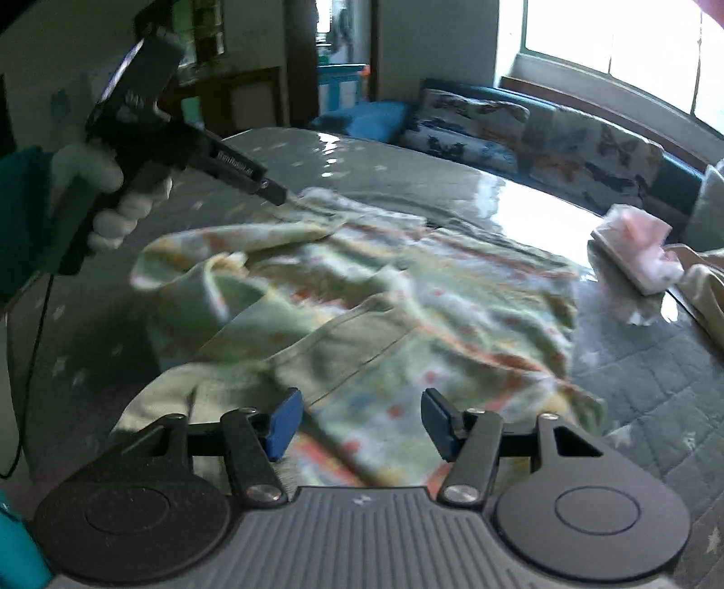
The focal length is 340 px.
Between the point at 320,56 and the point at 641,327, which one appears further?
the point at 320,56

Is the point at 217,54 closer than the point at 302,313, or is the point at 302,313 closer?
the point at 302,313

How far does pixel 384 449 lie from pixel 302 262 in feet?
0.624

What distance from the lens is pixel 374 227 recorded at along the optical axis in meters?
0.366

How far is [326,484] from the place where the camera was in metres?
0.161

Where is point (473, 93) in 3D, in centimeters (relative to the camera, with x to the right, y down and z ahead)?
(61.8, -121.7, 150.0)

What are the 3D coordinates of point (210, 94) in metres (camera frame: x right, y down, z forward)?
(-1.416, -2.041, 2.431)

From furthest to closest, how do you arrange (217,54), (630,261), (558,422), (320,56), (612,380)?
1. (320,56)
2. (217,54)
3. (630,261)
4. (612,380)
5. (558,422)

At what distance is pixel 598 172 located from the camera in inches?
48.10

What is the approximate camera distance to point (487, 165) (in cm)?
143.3

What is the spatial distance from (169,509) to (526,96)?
2078 millimetres

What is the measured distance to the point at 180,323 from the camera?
235 millimetres

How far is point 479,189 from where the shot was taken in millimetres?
457

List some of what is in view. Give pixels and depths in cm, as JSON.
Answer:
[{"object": "plain greenish inner panel", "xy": [326, 358], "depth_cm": 22.0}, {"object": "garment", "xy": [385, 317], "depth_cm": 24.4}]

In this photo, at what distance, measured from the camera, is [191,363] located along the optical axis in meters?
0.211

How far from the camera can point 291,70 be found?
2.156 metres

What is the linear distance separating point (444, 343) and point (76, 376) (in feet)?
1.036

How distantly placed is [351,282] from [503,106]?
1679 mm
